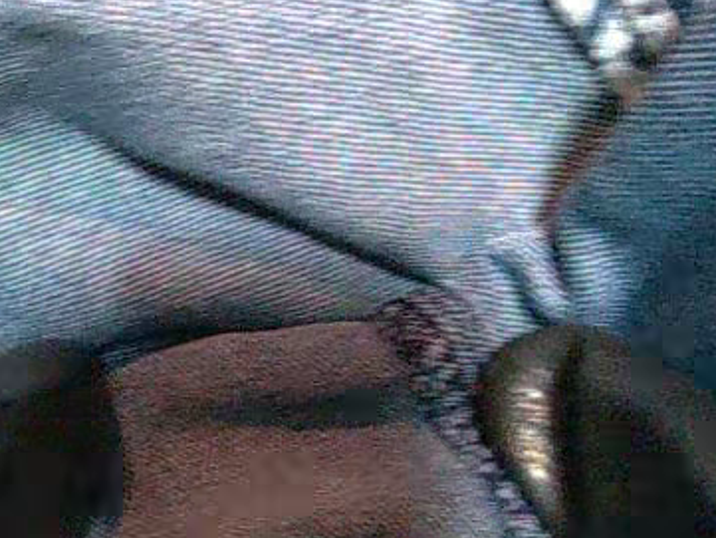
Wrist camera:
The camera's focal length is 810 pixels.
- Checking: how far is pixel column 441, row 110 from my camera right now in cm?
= 9.2
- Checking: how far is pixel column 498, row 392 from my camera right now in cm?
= 9.1
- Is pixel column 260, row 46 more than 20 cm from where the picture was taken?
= no
